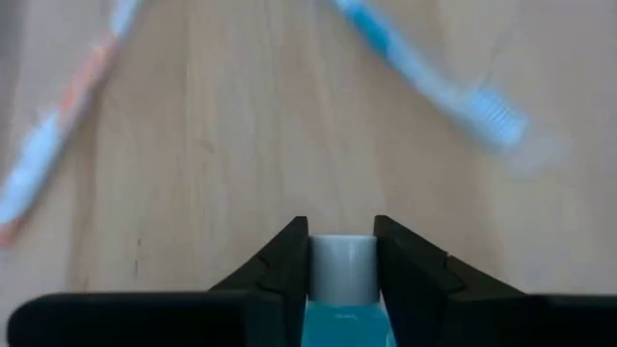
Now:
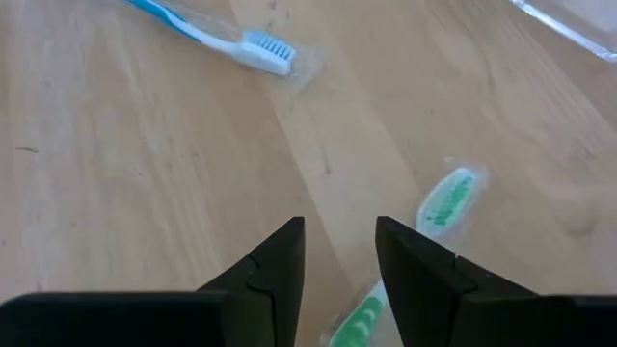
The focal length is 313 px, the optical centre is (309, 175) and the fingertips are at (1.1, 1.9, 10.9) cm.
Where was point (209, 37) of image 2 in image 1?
[428, 80]
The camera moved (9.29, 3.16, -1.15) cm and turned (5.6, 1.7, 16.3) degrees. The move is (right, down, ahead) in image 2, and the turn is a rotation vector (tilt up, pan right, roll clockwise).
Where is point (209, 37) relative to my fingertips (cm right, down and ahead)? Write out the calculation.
In image 1: (428, 80)
Lens distortion: small
With the camera's turn undone = (428, 80) rotated by (-5.6, -1.7, -16.3) degrees = (388, 86)
Parallax in x = 388 - 209 = 179 px
Pixels from centre = 388 - 309 = 79 px
Depth = (focal length * move right - pixels from centre * move ahead) / parallax = (313 * 9.29 - 79 * (-1.15)) / 179 = (2907.77 - (-90.85)) / 179 = 2998.62 / 179 = 16.8 cm
Right of the camera = (x - centre x) * depth / focal length = (209 - 309) * 16.8 / 313 = -5.4 cm
Down from the camera = (y - centre y) * depth / focal length = (37 - 175) * 16.8 / 313 = -7.4 cm
From the fingertips = (right, down, depth) - fingertips = (-5.4, -7.4, 16.8) - (1.1, 1.9, 10.9) = (-6.5, -9.3, 5.9) cm
Between the fingers? no
